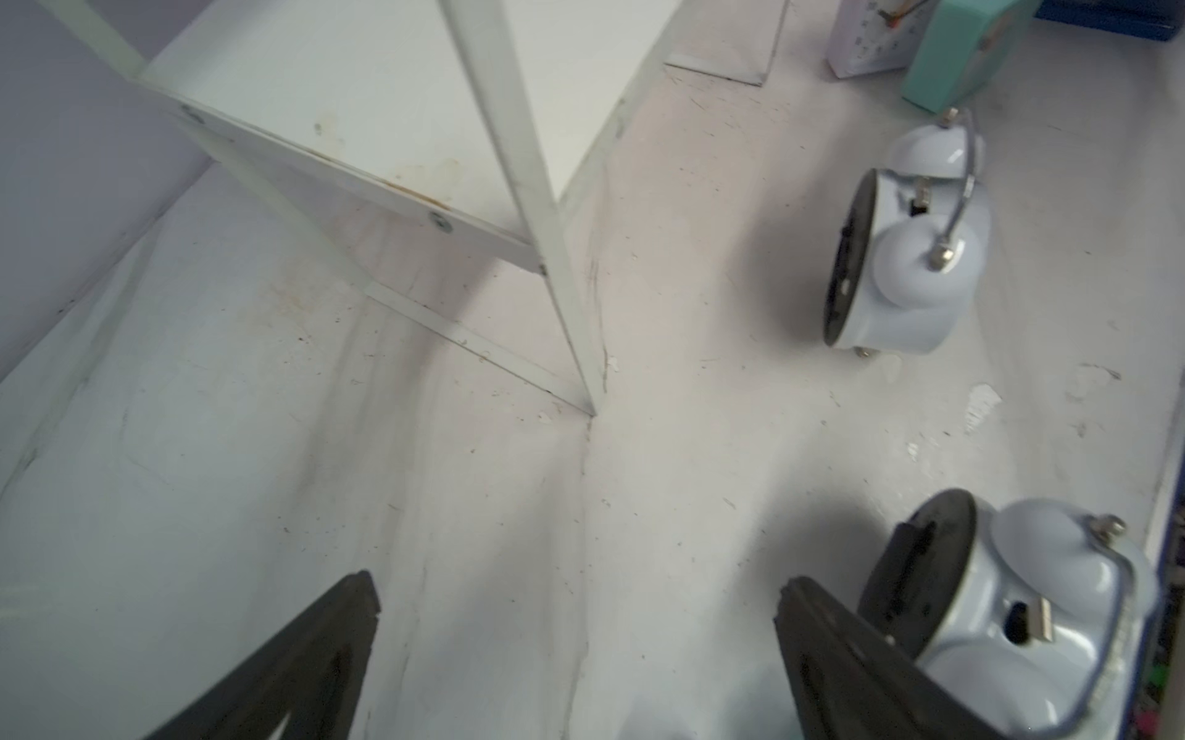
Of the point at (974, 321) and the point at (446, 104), the point at (446, 104) is higher.
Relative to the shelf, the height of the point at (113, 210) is 2.5cm.
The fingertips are 14.9cm off the shelf.
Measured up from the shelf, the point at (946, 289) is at 9.2cm.
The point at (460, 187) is 16.4cm above the shelf.
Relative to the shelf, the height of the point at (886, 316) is 6.5cm.
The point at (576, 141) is 16.3cm above the shelf.
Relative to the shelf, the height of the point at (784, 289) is 0.0cm.
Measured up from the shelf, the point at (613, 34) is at 16.3cm.
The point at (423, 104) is 16.3cm above the shelf.
